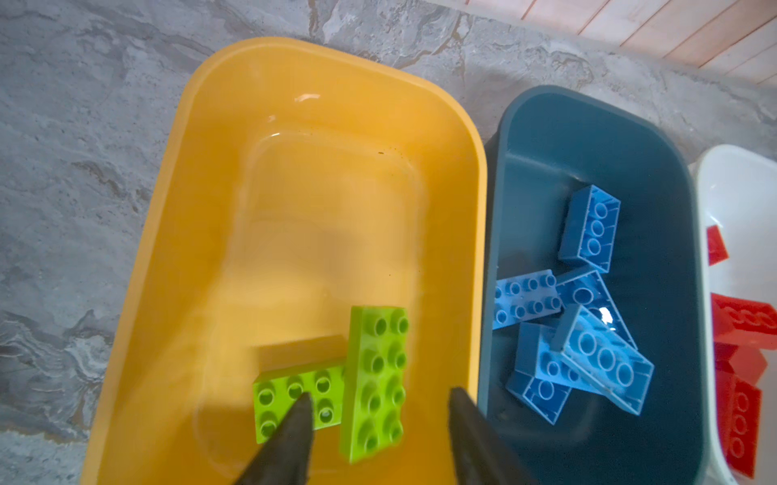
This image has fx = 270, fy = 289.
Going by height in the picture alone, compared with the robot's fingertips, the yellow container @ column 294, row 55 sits higher.
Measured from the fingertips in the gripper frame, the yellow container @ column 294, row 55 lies 2 inches left, 4 inches up and 5 inches forward.
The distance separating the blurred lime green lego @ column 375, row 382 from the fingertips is 2 inches.
